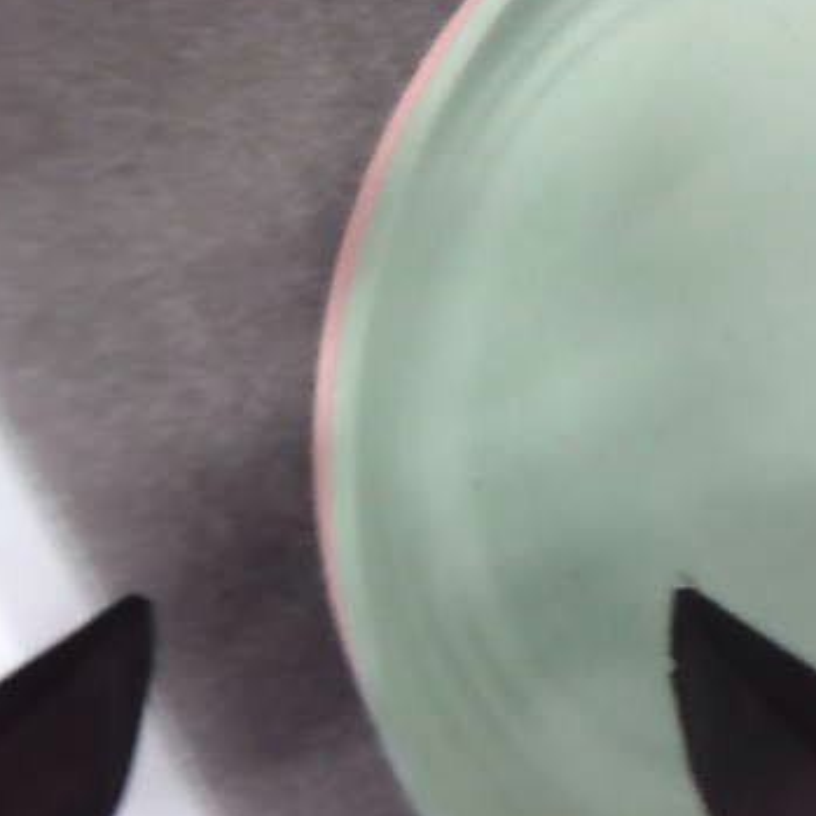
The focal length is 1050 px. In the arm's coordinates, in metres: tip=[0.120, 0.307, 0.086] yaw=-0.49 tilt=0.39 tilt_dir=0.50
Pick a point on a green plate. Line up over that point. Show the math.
Green plate: pixel (737, 291)
Where the gripper would land: (355, 549)
Gap right in the picture ≈ 0.076 m
Gap up in the picture ≈ 0.042 m
Picture right, in the arm's axes = (cos(yaw), sin(yaw)) = (cos(-0.49), sin(-0.49)) = (0.882, -0.471)
Picture up, in the arm's axes = (-sin(yaw), cos(yaw)) = (0.471, 0.882)
Move = gap right · picture right + gap up · picture up = 0.076 · (0.882, -0.471) + 0.042 · (0.471, 0.882) = (0.087, 0.001) m
Goal = tip + move = (0.120, 0.307) + (0.087, 0.001) = (0.207, 0.308) m
Length of the move = √(0.087² + 0.001²) = 0.087 m
Lined up to begin with (within 0.02 m)? 0.087 ≥ 0.02, so no
